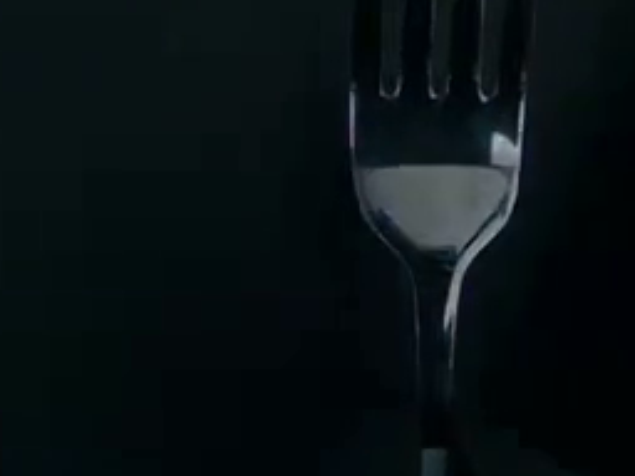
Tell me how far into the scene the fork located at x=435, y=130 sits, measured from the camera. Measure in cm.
About 10.8 cm.
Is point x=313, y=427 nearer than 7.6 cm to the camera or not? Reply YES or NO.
NO.
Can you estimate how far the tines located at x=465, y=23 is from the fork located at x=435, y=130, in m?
About 0.015 m.
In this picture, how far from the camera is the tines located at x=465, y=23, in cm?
About 11.0 cm.
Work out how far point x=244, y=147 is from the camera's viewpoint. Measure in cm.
About 12.7 cm.
